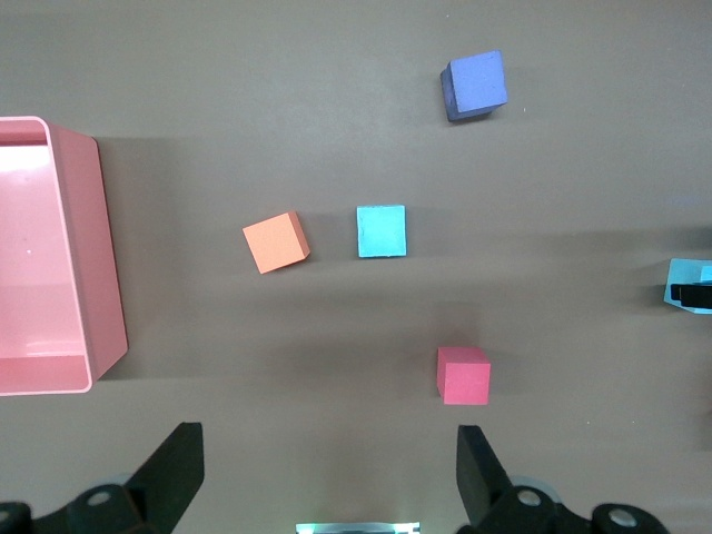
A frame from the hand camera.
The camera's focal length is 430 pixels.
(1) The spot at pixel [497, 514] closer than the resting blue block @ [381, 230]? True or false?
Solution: True
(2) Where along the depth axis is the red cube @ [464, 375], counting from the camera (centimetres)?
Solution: It's about 56cm away.
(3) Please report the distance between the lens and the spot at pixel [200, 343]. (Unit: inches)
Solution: 24in, roughly.
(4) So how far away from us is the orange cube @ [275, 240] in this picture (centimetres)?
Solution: Around 53cm.
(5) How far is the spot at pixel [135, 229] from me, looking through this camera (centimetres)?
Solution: Approximately 58cm.
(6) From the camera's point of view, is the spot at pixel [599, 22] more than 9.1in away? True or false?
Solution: True
